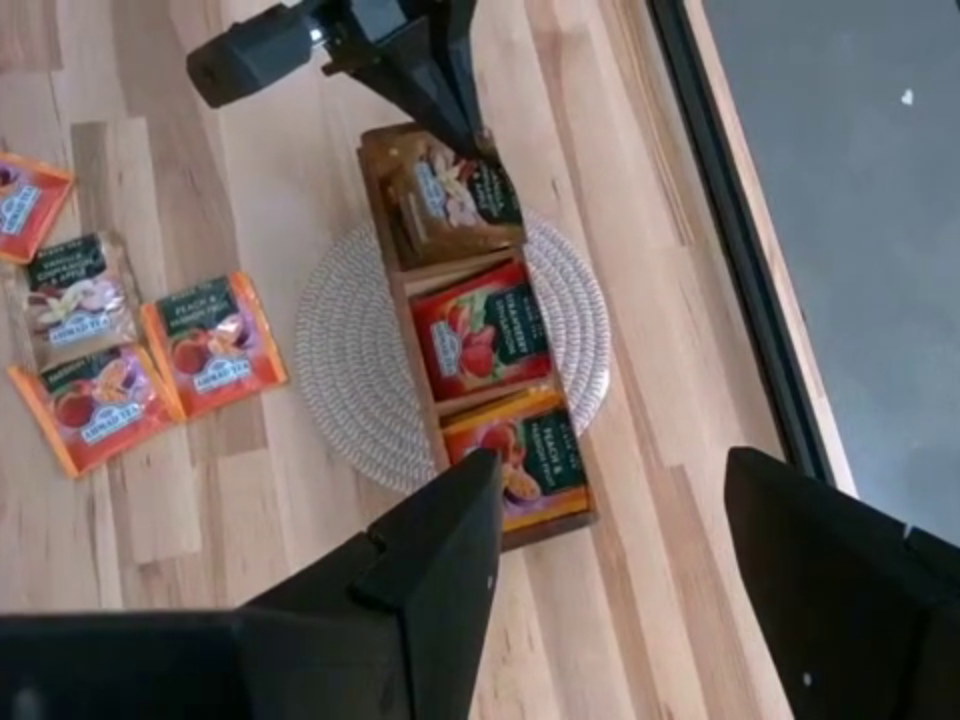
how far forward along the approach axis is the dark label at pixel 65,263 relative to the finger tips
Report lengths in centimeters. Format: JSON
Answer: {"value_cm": 28.4}
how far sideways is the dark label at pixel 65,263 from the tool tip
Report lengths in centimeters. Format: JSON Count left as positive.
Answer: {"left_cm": 31.1}
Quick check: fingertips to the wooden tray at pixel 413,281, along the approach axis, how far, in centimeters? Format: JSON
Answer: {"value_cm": 26.9}
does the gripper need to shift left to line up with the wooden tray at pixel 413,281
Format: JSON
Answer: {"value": true}
